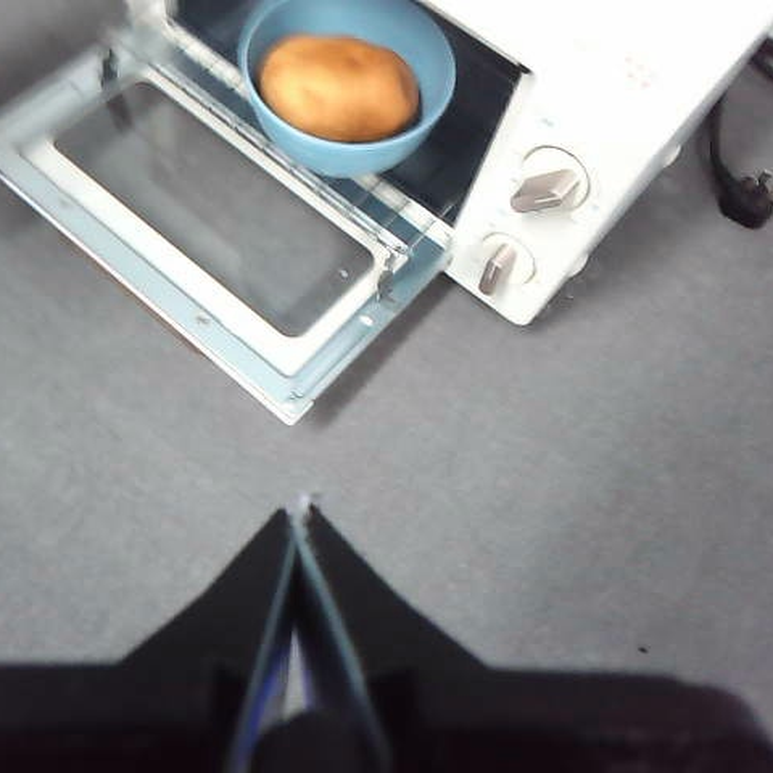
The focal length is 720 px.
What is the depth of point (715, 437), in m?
0.492
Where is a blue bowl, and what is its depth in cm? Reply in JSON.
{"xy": [395, 24], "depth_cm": 42.5}
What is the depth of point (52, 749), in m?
0.053
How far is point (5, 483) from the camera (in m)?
0.442
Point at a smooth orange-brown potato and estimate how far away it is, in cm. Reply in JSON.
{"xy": [345, 89], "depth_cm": 40.1}
